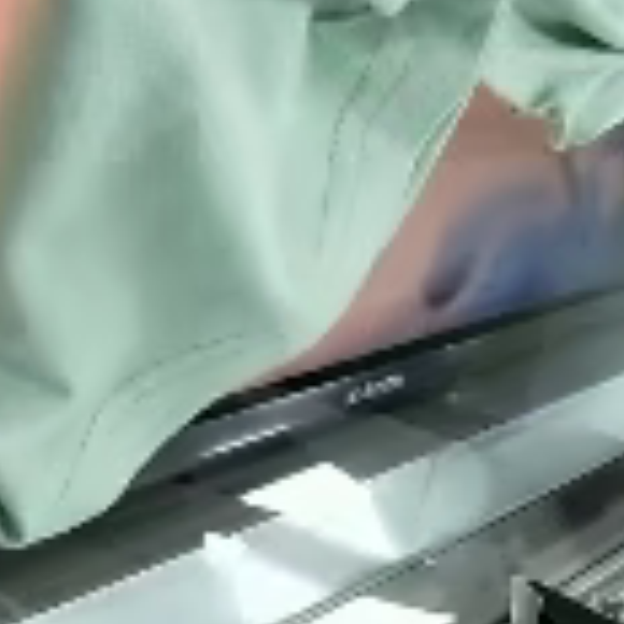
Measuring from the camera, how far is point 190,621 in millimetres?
330

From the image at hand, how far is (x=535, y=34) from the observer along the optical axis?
36.3cm

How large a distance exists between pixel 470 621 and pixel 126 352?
226 millimetres

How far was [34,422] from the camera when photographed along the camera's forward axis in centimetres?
27.1

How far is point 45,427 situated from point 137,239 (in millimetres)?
45

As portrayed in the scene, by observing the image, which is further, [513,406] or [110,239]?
[513,406]

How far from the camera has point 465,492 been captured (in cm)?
42.9

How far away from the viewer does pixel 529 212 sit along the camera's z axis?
0.436 meters

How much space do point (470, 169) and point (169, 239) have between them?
139 mm

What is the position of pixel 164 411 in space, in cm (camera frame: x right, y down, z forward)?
(-3.5, 2.4, 30.6)

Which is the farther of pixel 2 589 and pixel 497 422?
pixel 497 422

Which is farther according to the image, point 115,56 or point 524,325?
point 524,325

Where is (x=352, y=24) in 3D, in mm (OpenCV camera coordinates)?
(9, -66, 308)

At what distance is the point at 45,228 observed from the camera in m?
0.256

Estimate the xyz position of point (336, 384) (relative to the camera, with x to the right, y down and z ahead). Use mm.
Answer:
(7, 21, 380)

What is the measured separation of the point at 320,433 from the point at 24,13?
0.166 meters

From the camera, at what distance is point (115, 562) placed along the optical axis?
1.010ft

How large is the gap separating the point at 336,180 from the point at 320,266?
0.073 ft

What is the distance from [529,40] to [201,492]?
0.151 m

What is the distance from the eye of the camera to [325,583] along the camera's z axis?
37.7 cm

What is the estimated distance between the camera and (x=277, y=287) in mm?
318
